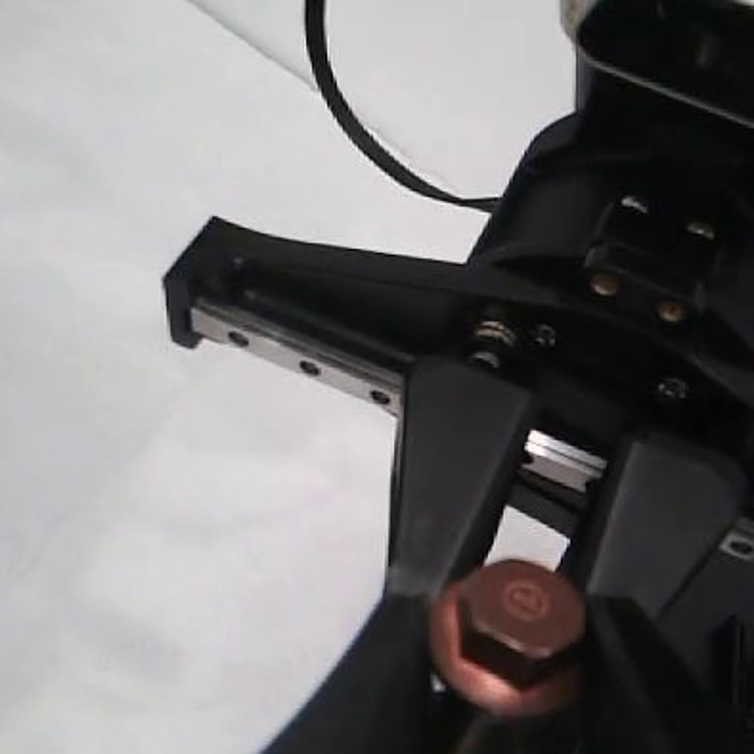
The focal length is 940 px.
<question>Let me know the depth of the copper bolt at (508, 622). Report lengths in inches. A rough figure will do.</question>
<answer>approx. 4 inches</answer>
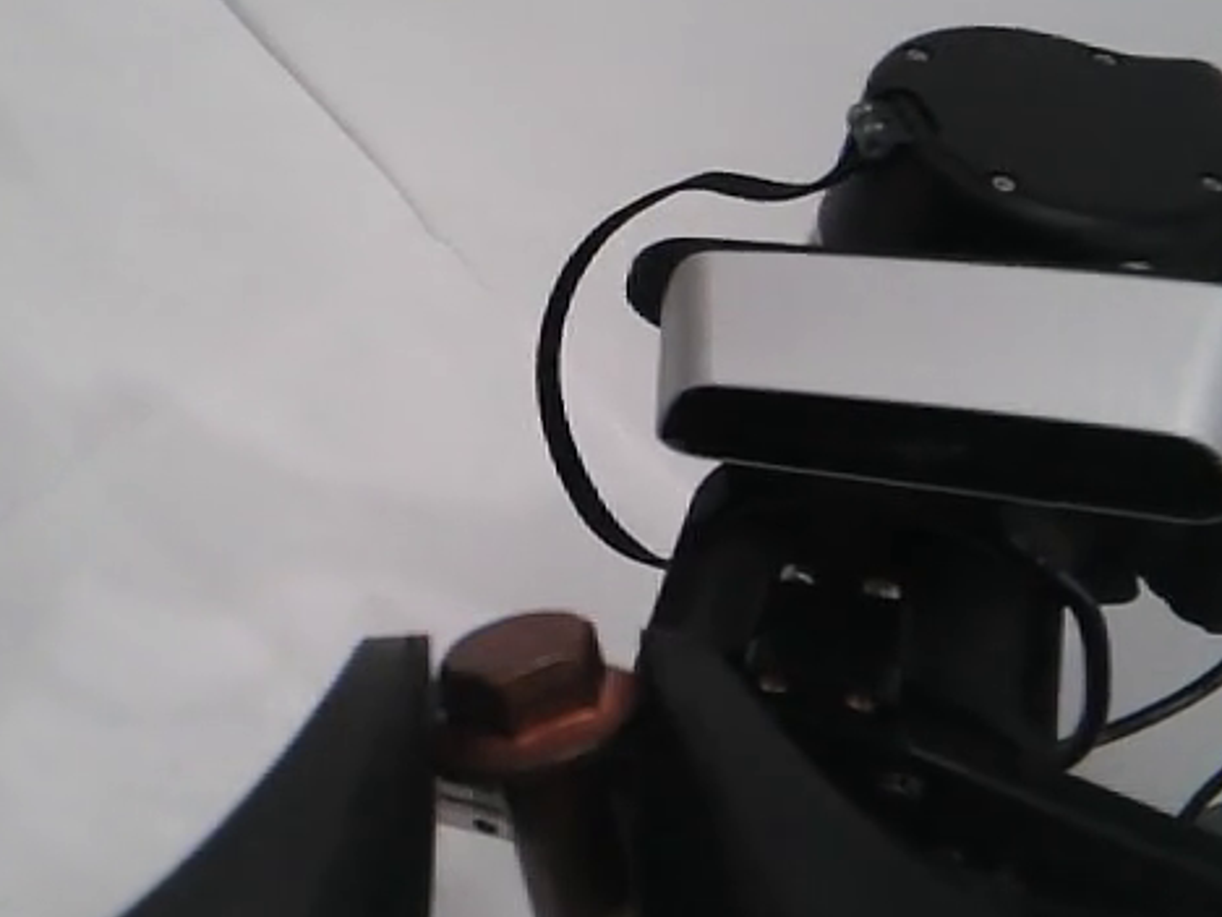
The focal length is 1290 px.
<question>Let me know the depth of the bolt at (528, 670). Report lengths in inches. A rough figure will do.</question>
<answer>approx. 4 inches</answer>
